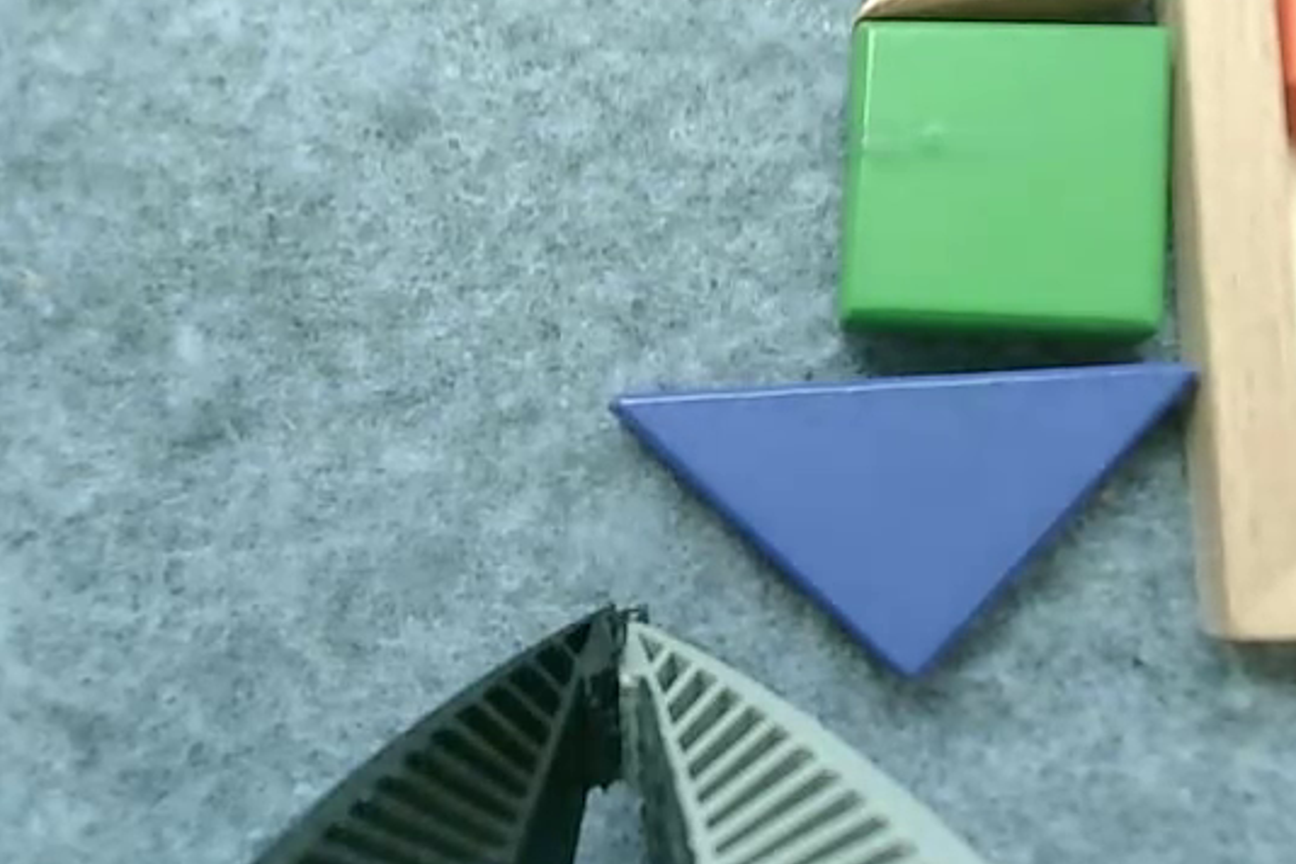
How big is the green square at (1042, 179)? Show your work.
Real size ≈ 3.3 cm
Edge pixels: (847, 172), (1165, 184)
Apparent size = √((1165 − 847)² + (184 − 172)²) = 318 px
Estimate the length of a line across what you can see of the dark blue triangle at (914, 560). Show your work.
Real size ≈ 3.1 cm
Edge pixels: (903, 380), (921, 671)
Apparent size = √((921 − 903)² + (671 − 380)²) = 292 px
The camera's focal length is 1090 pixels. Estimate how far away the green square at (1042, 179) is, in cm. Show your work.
Depth = focal length × real size ÷ apparent size = 1090 × 3.3 ÷ 318 = 11.3 cm
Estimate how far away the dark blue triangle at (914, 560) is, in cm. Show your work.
Depth = focal length × real size ÷ apparent size = 1090 × 3.1 ÷ 292 = 11.6 cm
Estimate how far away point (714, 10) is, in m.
0.131
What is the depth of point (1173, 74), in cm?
11.9
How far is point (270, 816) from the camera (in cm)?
13.0
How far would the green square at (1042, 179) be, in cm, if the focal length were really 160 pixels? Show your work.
Depth = focal length × real size ÷ apparent size = 160 × 3.3 ÷ 318 = 1.7 cm
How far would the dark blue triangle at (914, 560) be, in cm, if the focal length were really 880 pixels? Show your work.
Depth = focal length × real size ÷ apparent size = 880 × 3.1 ÷ 292 = 9.3 cm
